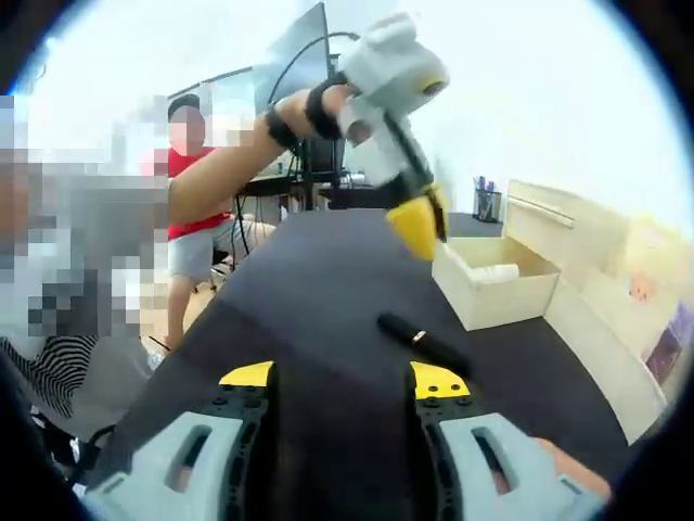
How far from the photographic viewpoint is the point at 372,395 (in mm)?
140

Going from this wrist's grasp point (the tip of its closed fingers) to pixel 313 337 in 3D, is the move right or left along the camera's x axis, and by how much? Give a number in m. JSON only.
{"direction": "left", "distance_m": 0.041}

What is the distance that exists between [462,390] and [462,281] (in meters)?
0.153

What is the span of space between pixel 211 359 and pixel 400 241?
382mm

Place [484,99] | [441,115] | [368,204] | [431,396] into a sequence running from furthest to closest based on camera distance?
[368,204] > [441,115] > [484,99] > [431,396]

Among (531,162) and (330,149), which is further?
(330,149)

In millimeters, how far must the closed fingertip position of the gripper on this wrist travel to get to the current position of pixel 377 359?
54

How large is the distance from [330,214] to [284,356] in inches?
21.82

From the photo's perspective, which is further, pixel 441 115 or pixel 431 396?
pixel 441 115

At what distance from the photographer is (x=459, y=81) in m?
0.690

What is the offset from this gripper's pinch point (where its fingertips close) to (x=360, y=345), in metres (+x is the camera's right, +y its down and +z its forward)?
(0.001, 0.019, 0.062)

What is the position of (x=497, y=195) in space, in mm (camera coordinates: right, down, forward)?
(464, -198, 577)

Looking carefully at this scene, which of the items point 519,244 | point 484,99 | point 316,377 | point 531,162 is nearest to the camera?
point 316,377

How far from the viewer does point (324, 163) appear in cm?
106.8

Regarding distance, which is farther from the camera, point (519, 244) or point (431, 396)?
point (519, 244)

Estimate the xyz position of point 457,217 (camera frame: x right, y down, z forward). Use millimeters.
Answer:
(342, -132, 646)

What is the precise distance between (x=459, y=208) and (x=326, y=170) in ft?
2.181

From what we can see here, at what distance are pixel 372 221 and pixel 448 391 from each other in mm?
537

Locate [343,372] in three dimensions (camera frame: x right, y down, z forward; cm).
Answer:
(-0.3, 8.6, 16.1)

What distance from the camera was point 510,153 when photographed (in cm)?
51.8

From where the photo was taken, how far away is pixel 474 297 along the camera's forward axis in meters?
0.183

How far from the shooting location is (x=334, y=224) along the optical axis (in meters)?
0.576

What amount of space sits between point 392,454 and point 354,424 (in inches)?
1.27

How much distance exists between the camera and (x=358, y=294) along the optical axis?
268 mm

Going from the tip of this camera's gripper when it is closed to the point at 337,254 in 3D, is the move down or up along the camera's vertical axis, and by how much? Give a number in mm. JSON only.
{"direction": "up", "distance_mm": 65}

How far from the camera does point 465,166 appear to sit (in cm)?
82.3

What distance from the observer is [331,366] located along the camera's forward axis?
168mm
